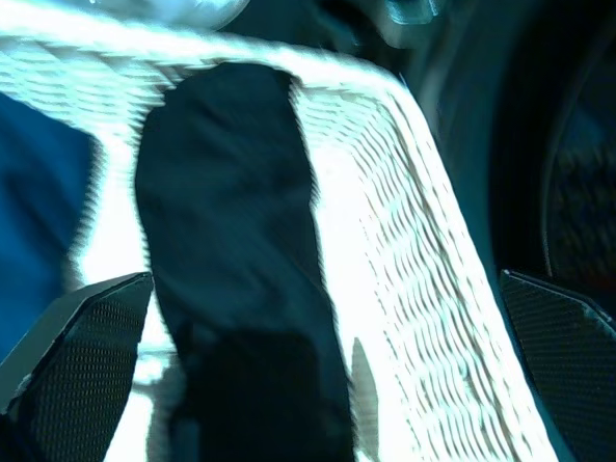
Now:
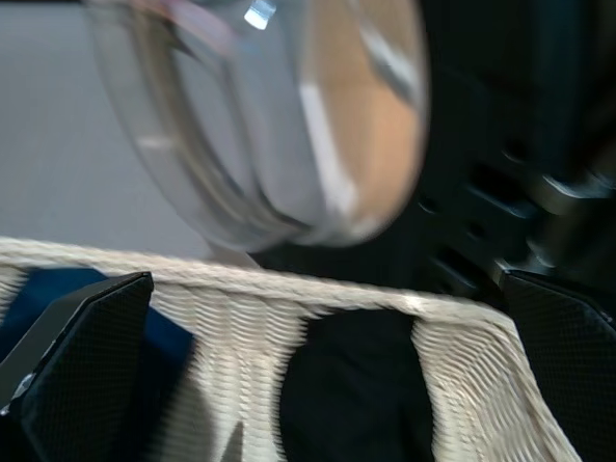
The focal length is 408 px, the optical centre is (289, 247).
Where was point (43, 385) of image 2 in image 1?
on the gripper
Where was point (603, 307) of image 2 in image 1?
on the gripper
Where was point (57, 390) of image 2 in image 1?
on the gripper
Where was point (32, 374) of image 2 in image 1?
on the gripper
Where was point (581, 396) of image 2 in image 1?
on the gripper
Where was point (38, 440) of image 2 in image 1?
on the gripper
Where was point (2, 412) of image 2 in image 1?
on the gripper
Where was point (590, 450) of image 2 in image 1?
on the gripper
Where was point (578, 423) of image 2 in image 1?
on the gripper
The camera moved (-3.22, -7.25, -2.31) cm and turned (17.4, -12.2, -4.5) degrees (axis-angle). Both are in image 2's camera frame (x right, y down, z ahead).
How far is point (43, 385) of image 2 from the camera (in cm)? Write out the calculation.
Same point in image 1: it moves with the camera, so can't triangulate
Depth ≈ 6.4 cm
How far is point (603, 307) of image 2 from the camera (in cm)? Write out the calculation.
Same point in image 1: it moves with the camera, so can't triangulate
Depth ≈ 7.3 cm
